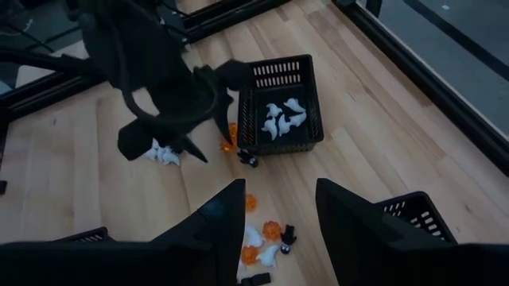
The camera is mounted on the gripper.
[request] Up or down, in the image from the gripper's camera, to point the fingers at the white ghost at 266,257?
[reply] Down.
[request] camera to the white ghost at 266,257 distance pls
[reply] 12.3 in.
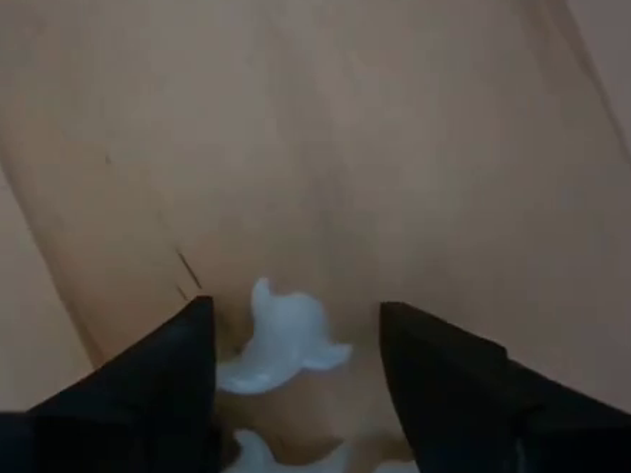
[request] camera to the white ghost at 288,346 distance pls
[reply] 4.3 in.
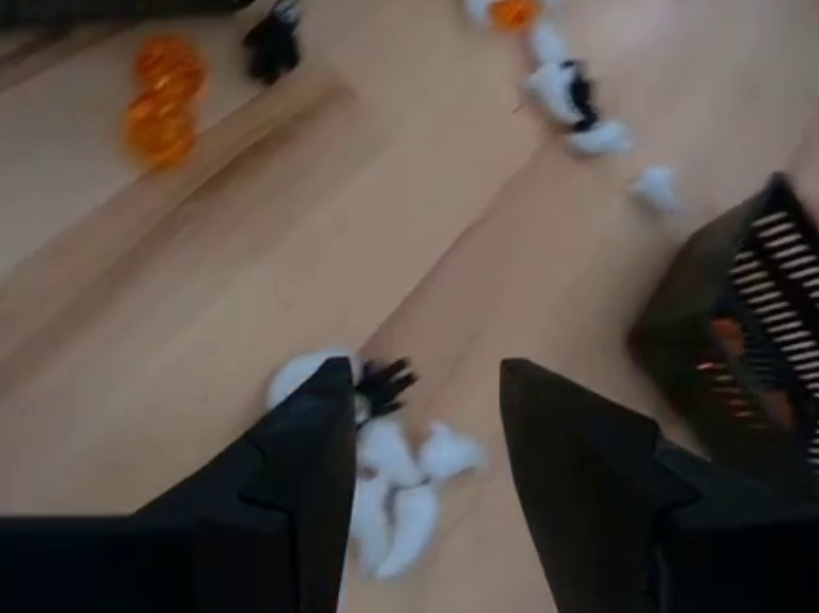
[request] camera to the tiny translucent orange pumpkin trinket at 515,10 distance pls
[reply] 11.7 in.
